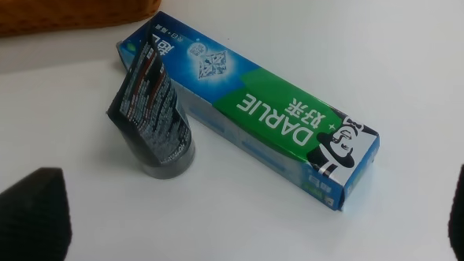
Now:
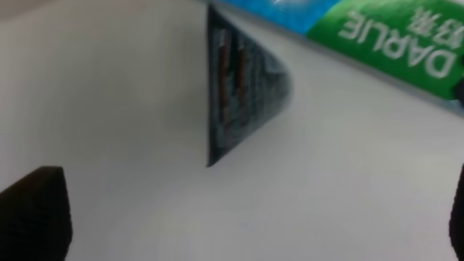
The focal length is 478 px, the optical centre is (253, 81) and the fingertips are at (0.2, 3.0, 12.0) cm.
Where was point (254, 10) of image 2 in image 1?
[181, 81]
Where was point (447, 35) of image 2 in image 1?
[309, 119]
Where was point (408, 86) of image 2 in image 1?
[279, 153]
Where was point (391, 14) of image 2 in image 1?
[275, 100]
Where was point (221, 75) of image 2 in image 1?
[140, 75]
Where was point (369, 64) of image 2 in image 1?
[253, 129]
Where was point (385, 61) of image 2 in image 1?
[265, 129]
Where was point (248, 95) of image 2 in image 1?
[155, 107]
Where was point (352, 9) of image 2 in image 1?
[249, 92]
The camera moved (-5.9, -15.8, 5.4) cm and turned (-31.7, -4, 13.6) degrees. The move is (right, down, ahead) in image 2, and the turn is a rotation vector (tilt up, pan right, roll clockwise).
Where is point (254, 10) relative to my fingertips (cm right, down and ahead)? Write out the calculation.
Same point in image 1: (181, 81)
Lens distortion: small
With the camera's turn undone = (181, 81) rotated by (31.7, 4, -13.6) degrees = (174, -193)
Parallax in y = -193 − 10 = -203 px
Pixels from centre = -193 − 81 = -274 px
Depth = (focal length × move down − pixels from centre × move ahead) / parallax = (478 × (-15.8) − (-274) × 5.4) / (-203) = (-7552.4 − (-1479.6)) / (-203) = -6072.8 / (-203) = 29.9 cm
Right of the camera = (x − centre x) × depth / focal length = (254 − 253) × 29.9 / 478 = 0.1 cm
Down from the camera = (y − centre y) × depth / focal length = (10 − 81) × 29.9 / 478 = -4.4 cm
Offset = (right, down, depth) − fingertips = (0.1, -4.4, 29.9) − (0.2, 3.0, 12.0) = (-0.1, -7.4, 17.9) cm
Would the fingertips close on that exact spot? no
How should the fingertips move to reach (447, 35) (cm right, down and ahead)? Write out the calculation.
Same point in image 1: (309, 119)
Lens distortion: small
With the camera's turn undone = (309, 119) rotated by (31.7, 4, -13.6) degrees = (327, -185)
Parallax in y = -185 − 35 = -220 px
Pixels from centre = -185 − 81 = -266 px
Depth = (focal length × move down − pixels from centre × move ahead) / parallax = (478 × (-15.8) − (-266) × 5.4) / (-220) = (-7552.4 − (-1436.4)) / (-220) = -6116 / (-220) = 27.8 cm
Right of the camera ≈ 11.1 cm
Down from the camera ≈ -2.7 cm
Offset = (right, down, depth) − fingertips = (11.1, -2.7, 27.8) − (0.2, 3.0, 12.0) = (10.9, -5.7, 15.8) cm
Would the fingertips close on that exact spot? no
